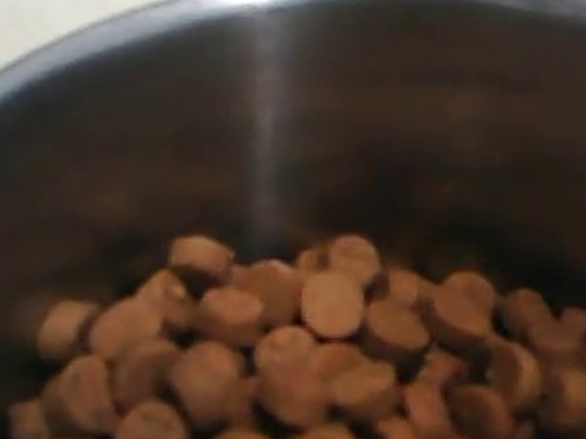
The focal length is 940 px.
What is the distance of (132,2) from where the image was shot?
0.45 m

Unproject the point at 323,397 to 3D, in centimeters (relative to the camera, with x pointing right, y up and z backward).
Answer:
(0.3, -1.7, -9.1)

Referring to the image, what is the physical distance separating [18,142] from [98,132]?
0.01 meters

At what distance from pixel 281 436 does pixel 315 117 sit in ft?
0.15

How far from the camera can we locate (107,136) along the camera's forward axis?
0.11 m

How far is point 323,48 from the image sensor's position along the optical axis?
113 millimetres

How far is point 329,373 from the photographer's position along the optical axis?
96 mm

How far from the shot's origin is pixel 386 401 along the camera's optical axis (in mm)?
92

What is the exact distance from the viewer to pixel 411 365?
10.0 cm

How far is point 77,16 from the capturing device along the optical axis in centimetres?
44.1

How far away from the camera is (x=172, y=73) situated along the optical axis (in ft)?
0.35

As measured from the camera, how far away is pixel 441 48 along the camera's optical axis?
112 mm

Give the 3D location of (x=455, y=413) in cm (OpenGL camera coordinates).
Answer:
(1.5, -1.8, -8.9)

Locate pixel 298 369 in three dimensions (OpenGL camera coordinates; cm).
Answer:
(0.1, -1.5, -9.6)
